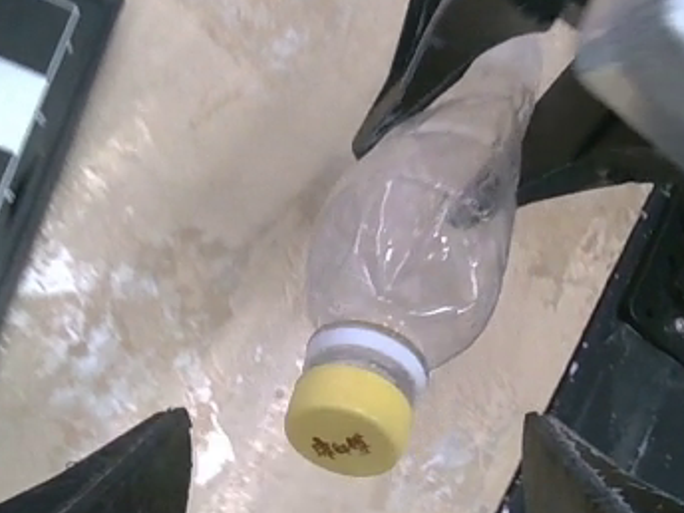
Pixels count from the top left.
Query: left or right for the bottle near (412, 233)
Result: right
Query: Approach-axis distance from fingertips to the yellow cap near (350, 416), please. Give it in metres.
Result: 0.019 metres
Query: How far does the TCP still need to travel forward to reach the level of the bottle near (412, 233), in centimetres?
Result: 6.7 centimetres
